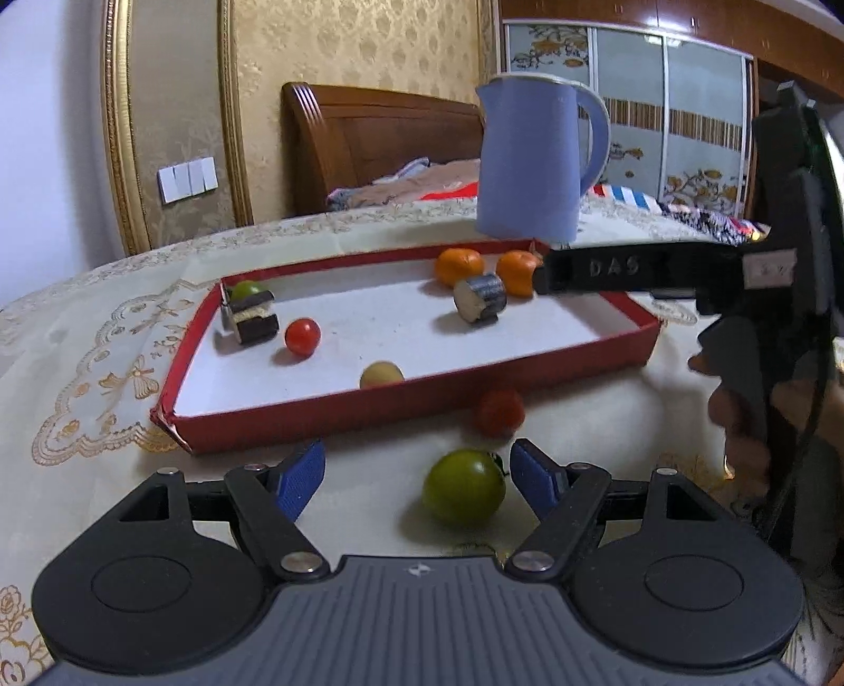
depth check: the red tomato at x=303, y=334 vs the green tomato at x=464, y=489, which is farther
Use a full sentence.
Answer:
Between the red tomato at x=303, y=334 and the green tomato at x=464, y=489, the more distant from the lens is the red tomato.
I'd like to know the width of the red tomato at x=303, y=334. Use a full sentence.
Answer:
The true width of the red tomato at x=303, y=334 is 2.5 centimetres.
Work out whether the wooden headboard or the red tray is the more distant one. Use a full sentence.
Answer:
Of the wooden headboard and the red tray, the one with the larger depth is the wooden headboard.
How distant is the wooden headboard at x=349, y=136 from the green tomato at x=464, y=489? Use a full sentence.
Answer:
The estimated distance from the wooden headboard at x=349, y=136 to the green tomato at x=464, y=489 is 142.6 centimetres.
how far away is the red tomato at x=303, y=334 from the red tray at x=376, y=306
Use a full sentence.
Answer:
The Euclidean distance from the red tray at x=376, y=306 to the red tomato at x=303, y=334 measures 8.6 centimetres.
